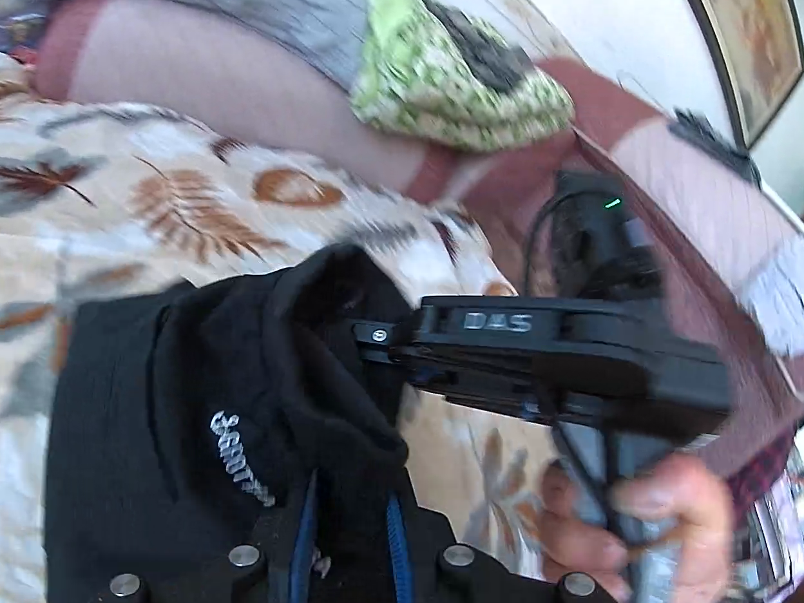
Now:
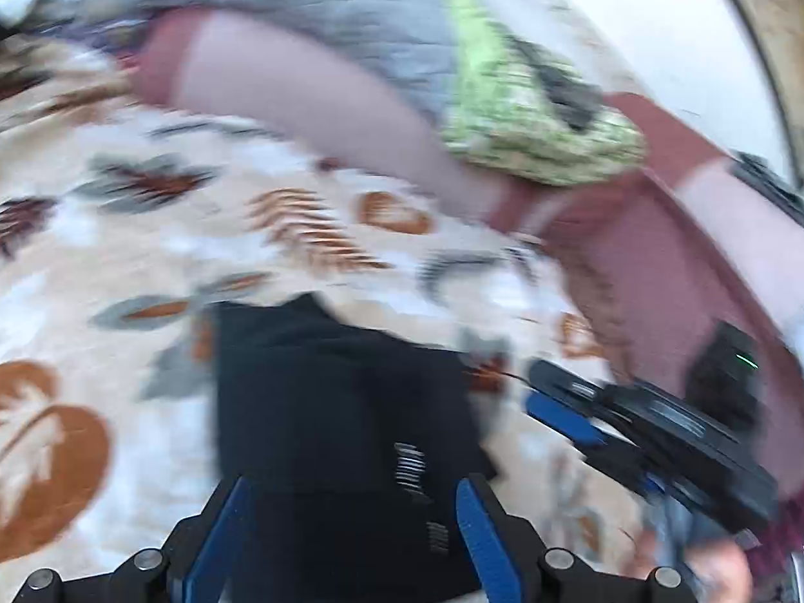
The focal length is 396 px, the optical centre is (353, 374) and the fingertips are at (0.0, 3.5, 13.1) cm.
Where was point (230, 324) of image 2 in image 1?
[80, 323]
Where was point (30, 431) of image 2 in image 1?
out of view
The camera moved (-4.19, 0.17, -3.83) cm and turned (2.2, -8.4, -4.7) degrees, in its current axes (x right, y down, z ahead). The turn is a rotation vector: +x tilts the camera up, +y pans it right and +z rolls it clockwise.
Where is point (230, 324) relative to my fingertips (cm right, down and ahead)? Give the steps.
In image 1: (80, 323)
Lens distortion: too large to triangulate
Depth by eye ≈ 25.5 cm
Right of the camera ≈ -8.3 cm
Down from the camera ≈ -3.4 cm
Offset = (right, down, depth) - fingertips = (-8.3, -3.4, 25.5) - (0.0, 3.5, 13.1) = (-8.3, -6.9, 12.4) cm
Is that point where the fingertips would close? no
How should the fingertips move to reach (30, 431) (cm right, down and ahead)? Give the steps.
In image 1: out of view, so can't triangulate
Depth by eye ≈ 16.0 cm
Right of the camera ≈ -17.5 cm
Down from the camera ≈ 3.1 cm
Offset = (right, down, depth) - fingertips = (-17.5, 3.1, 16.0) - (0.0, 3.5, 13.1) = (-17.5, -0.4, 2.9) cm
Is that point where the fingertips would close? no
